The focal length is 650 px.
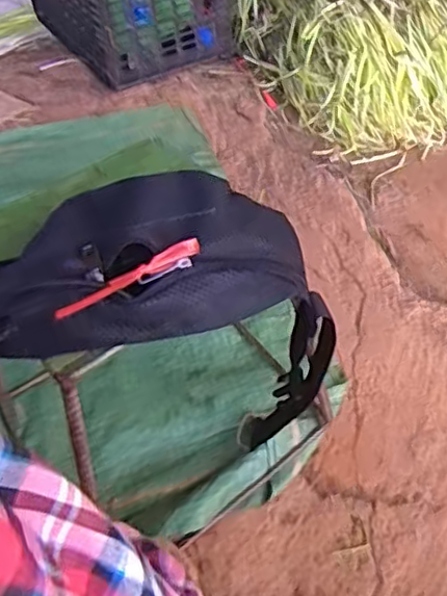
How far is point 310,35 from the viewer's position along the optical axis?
1.183 metres

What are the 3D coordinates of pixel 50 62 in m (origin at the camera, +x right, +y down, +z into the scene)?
(-0.372, -0.507, 1.374)

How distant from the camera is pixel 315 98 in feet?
3.954

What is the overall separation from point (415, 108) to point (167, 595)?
41.73 inches

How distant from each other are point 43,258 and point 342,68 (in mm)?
837

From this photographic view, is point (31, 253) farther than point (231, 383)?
No

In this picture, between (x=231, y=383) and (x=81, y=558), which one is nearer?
(x=81, y=558)

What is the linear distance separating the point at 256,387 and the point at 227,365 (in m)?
0.053

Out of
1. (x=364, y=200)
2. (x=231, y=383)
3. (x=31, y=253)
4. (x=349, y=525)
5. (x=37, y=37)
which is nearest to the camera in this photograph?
(x=31, y=253)

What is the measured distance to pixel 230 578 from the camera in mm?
719

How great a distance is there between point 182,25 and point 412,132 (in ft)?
1.650

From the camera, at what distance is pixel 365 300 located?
0.935 meters

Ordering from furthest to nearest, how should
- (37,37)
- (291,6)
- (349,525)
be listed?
(37,37) → (291,6) → (349,525)

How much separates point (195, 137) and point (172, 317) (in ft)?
2.312

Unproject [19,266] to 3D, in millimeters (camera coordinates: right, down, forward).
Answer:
(-153, -28, 522)

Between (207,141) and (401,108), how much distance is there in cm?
37.2

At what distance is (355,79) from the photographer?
1150 millimetres

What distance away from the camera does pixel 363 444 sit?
2.660 ft

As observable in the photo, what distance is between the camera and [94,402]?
0.844m

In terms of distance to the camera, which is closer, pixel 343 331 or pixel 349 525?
pixel 349 525

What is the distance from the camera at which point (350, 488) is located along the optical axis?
2.552 feet

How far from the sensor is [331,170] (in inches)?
44.89

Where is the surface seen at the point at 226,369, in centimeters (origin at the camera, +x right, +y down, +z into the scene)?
(0.7, 8.4, 86.6)
